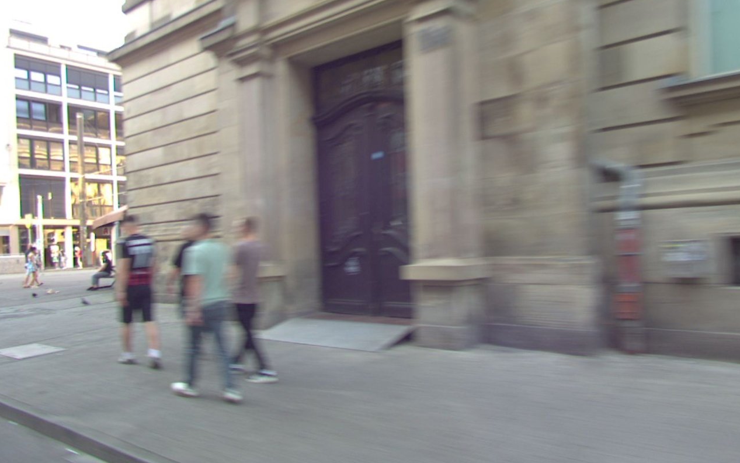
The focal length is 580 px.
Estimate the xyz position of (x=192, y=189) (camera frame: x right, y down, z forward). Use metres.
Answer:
(-4.15, -0.95, 13.62)

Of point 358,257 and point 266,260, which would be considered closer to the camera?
point 266,260

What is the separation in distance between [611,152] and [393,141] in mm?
2955

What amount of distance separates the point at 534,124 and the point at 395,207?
8.21ft

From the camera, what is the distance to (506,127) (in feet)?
22.4

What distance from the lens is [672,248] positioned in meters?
6.08

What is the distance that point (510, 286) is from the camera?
6.75 metres

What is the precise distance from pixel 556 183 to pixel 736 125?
1.82m

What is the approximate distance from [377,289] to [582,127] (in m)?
3.64

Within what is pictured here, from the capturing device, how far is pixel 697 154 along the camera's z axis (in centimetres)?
627

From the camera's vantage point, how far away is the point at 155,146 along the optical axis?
1467 centimetres

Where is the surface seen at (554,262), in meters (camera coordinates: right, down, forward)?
(2.04, 0.34, 6.46)

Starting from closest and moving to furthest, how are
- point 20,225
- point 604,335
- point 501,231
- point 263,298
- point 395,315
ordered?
point 263,298, point 604,335, point 501,231, point 395,315, point 20,225

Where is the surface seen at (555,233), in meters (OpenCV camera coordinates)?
(2.06, 0.02, 6.50)

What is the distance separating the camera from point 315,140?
367 inches

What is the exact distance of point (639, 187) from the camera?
20.5ft

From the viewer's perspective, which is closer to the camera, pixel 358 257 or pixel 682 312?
pixel 682 312

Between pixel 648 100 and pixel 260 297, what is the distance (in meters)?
4.70

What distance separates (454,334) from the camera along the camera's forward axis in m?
6.70

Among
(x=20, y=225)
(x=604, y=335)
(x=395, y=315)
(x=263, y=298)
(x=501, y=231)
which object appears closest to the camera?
(x=263, y=298)

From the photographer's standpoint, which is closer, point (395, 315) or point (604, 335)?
point (604, 335)

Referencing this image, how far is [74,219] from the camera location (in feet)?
175

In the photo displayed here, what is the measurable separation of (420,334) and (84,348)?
5.17 m
